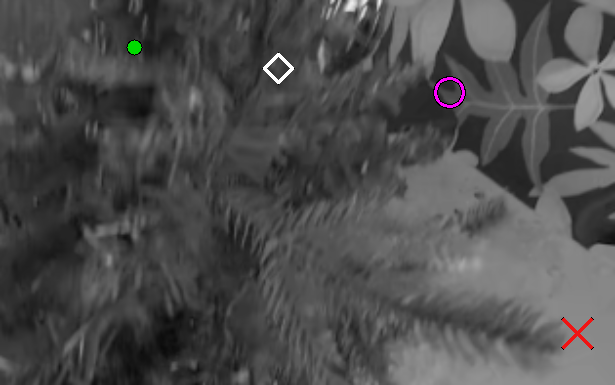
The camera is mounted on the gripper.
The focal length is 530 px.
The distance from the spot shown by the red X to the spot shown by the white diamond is 55 centimeters.
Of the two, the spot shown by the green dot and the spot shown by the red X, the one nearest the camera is the spot shown by the green dot.
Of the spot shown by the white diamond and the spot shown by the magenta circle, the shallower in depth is the spot shown by the white diamond.
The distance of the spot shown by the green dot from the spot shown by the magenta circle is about 75 centimeters.
